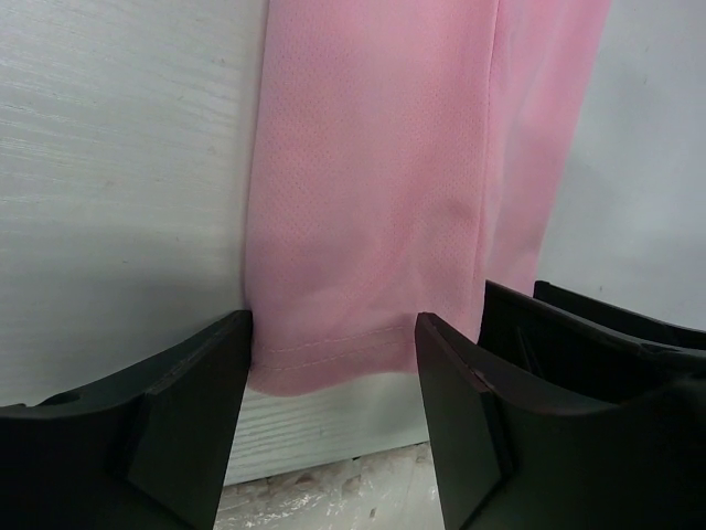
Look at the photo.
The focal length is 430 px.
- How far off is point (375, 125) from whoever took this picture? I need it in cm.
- The camera is 15.0 centimeters from point (375, 125).
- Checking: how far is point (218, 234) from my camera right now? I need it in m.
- The camera is 0.136 meters from point (218, 234).
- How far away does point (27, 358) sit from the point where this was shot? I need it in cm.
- It's about 11.6 centimeters away.
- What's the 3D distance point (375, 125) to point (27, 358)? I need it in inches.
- ~5.0 inches
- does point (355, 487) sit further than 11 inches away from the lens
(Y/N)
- N
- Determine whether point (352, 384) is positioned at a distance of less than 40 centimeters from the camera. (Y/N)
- Y
